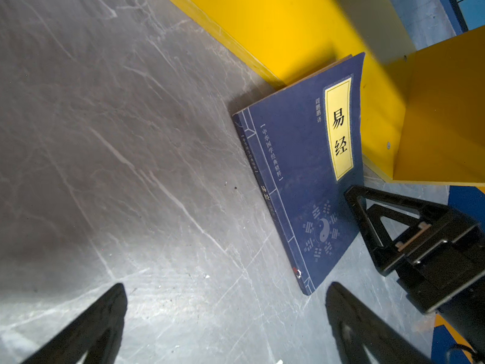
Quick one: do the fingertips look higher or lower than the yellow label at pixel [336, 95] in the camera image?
lower

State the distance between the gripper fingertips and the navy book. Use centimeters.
about 13.9 cm

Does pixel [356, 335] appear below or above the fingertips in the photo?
below

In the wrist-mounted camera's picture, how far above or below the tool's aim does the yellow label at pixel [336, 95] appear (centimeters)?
6.7 cm up

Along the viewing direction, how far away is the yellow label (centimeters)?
about 19.0 cm

